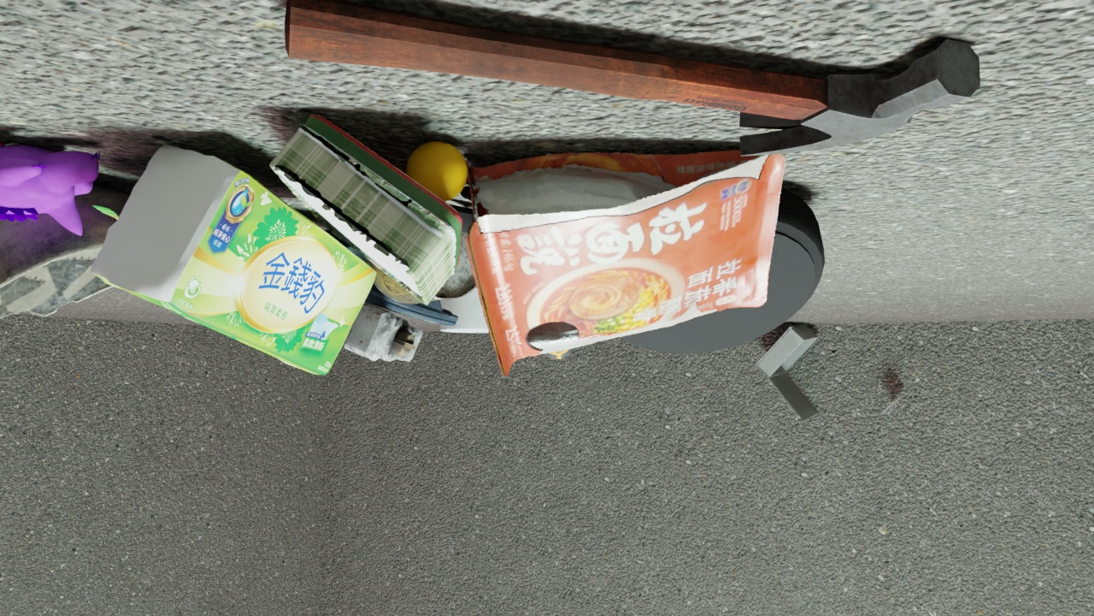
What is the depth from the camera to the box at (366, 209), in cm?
55.4
